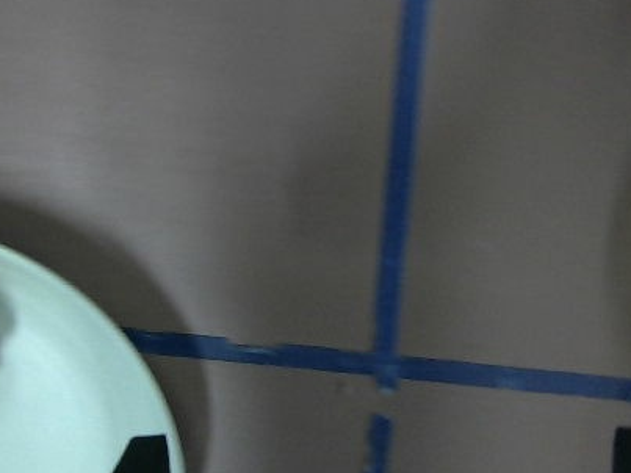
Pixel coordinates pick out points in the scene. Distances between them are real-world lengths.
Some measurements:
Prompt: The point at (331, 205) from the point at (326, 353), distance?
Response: 6.1cm

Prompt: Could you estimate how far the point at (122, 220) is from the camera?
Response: 28.2cm

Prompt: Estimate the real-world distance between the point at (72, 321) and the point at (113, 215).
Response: 4.2cm

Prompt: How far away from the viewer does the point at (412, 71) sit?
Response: 26.9cm

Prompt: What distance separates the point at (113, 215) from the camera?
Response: 28.1cm

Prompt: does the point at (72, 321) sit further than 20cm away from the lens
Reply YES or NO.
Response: YES

